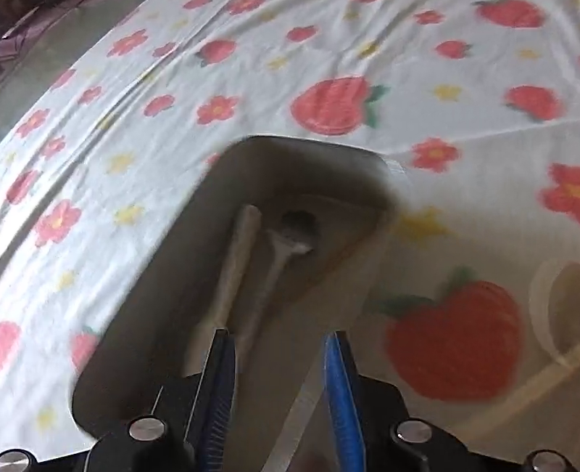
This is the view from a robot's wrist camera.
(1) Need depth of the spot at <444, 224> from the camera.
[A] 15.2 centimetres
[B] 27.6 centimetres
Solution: [B] 27.6 centimetres
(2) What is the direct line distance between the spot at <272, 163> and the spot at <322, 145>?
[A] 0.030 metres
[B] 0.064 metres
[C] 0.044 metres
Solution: [C] 0.044 metres
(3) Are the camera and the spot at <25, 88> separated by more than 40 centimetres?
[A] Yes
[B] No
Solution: [A] Yes
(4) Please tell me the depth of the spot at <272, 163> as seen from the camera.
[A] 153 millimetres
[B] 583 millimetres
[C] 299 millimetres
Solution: [C] 299 millimetres
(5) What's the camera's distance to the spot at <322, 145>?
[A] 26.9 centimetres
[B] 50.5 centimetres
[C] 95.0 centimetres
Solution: [A] 26.9 centimetres
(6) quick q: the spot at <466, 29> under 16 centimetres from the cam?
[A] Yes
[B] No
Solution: [B] No
